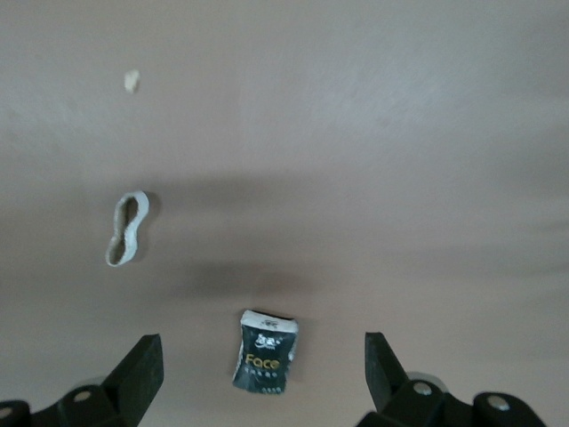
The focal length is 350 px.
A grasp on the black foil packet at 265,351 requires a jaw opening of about 5.2cm.
